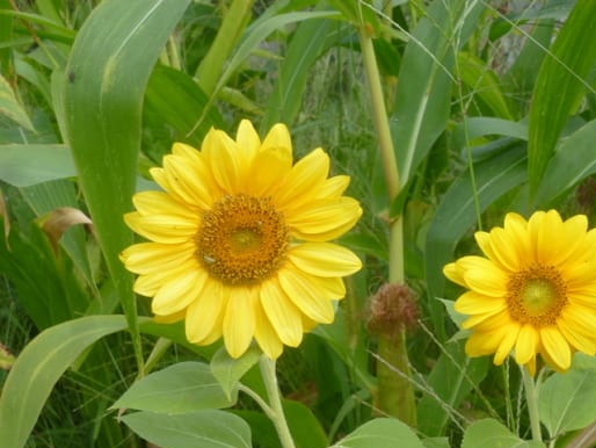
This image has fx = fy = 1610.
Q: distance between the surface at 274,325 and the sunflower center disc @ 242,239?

About 48 mm.

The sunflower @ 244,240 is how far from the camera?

I'd say 850 mm.

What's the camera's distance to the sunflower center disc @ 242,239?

850 mm.

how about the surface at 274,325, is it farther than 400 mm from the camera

yes

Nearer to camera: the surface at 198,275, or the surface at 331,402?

That's the surface at 198,275.

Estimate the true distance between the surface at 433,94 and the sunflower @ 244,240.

Roughly 439 mm in a straight line.

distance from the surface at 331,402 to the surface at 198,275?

I get 495 mm.

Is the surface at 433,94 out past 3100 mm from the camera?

no

